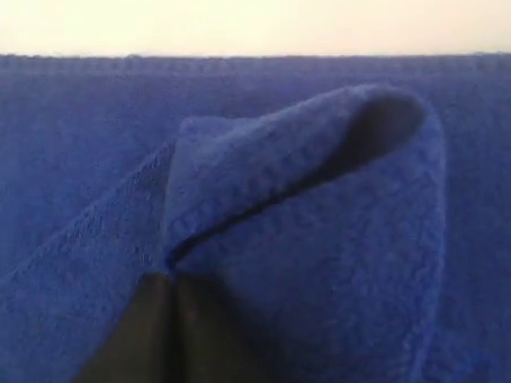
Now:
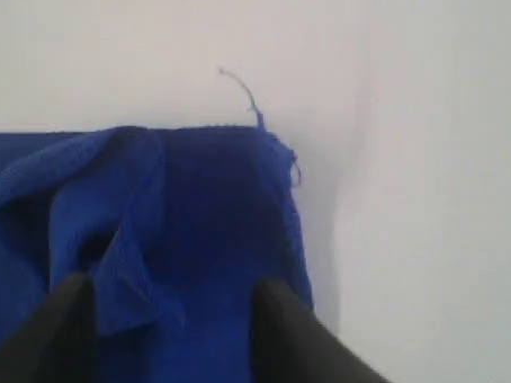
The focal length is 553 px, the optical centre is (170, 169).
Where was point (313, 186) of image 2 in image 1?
out of view
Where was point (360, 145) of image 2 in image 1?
out of view
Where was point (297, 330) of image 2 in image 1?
on the gripper
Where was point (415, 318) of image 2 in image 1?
out of view
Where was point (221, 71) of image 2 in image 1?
out of view
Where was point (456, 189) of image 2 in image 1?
out of view
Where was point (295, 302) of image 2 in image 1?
on the gripper
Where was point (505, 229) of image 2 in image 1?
out of view
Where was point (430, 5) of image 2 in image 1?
out of view
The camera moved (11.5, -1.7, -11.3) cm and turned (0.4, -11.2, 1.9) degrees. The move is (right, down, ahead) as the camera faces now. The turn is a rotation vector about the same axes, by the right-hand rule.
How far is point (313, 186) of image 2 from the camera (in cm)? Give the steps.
In image 1: out of view, so can't triangulate
Estimated depth ≈ 20.4 cm
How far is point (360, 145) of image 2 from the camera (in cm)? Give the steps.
In image 1: out of view, so can't triangulate
Estimated depth ≈ 19.9 cm
